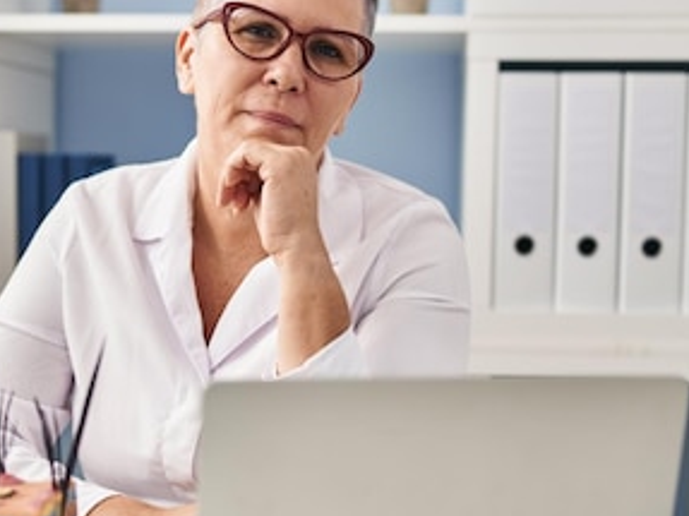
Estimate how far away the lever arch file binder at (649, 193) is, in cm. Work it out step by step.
Edges: (658, 73), (649, 312)
Real size ≈ 35.5 cm
Apparent size = √((658 − 649)² + (312 − 73)²) = 239 px
Focal length ≈ 1400 px
Distance = focal length × real size / apparent size = 1400 × 35.5 / 239 = 207.9 cm
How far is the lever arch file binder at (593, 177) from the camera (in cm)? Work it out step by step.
Edges: (591, 71), (585, 311)
Real size ≈ 35.8 cm
Apparent size = √((591 − 585)² + (311 − 71)²) = 240 px
Distance = focal length × real size / apparent size = 1400 × 35.8 / 240 = 208.8 cm
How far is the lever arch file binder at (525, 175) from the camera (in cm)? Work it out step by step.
Edges: (528, 71), (522, 310)
Real size ≈ 35.6 cm
Apparent size = √((528 − 522)² + (310 − 71)²) = 239 px
Distance = focal length × real size / apparent size = 1400 × 35.6 / 239 = 208.5 cm
